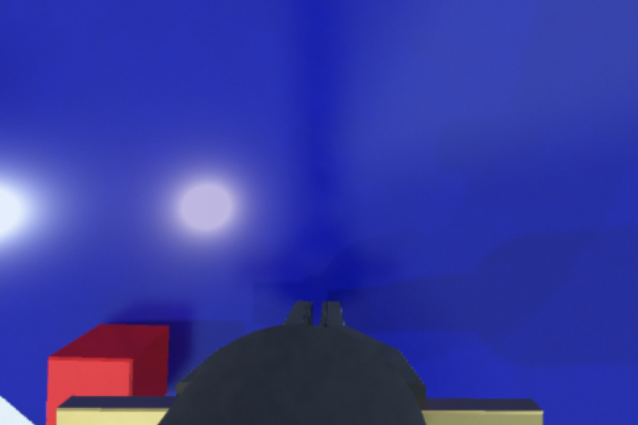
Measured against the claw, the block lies left.
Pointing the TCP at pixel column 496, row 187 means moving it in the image up.
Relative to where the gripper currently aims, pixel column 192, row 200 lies 2.5 inches to the left and 2.3 inches up.
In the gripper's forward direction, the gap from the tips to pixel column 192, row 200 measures 0.4 inches.
